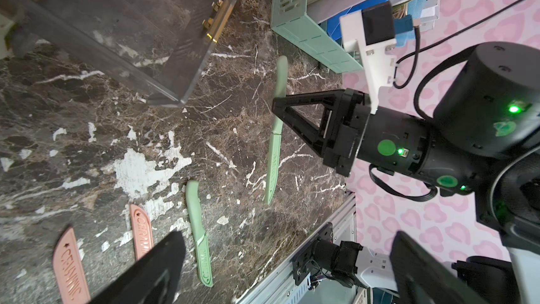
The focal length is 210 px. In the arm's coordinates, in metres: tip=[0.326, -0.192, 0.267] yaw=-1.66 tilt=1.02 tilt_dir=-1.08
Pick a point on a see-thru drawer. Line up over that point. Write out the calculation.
See-thru drawer: at (139, 15)
Where the gripper would land: (112, 172)
Offset right in the picture ≈ 0.023 m
Offset up in the picture ≈ 0.179 m
Picture right, in the arm's axes = (cos(yaw), sin(yaw)) = (cos(-1.66), sin(-1.66)) = (-0.089, -0.996)
Picture up, in the arm's axes = (-sin(yaw), cos(yaw)) = (0.996, -0.089)
Move = offset right × picture right + offset up × picture up = 0.023 × (-0.089, -0.996) + 0.179 × (0.996, -0.089) = (0.176, -0.039) m
New position = tip + move = (0.326, -0.192) + (0.176, -0.039) = (0.502, -0.231) m
Distance to move = √(0.176² + (-0.039)²) = 0.180 m
Lined up already (within 0.02 m)? 0.180 ≥ 0.02, so no
